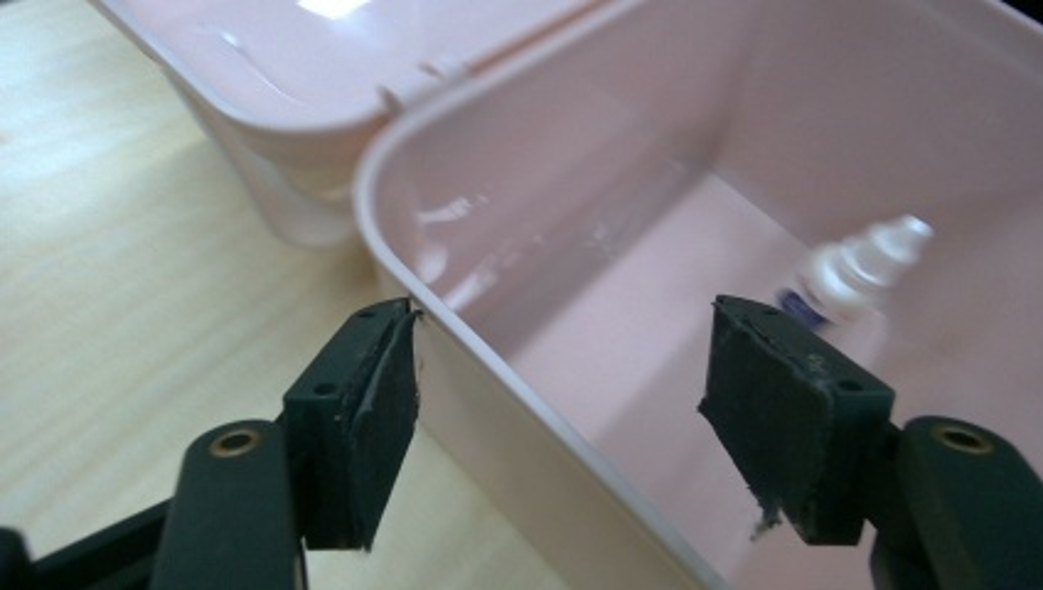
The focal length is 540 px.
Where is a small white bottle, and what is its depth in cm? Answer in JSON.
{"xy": [852, 266], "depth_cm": 19.8}
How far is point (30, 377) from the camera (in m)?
0.197
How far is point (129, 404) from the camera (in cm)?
19.8
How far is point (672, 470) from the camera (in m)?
0.217
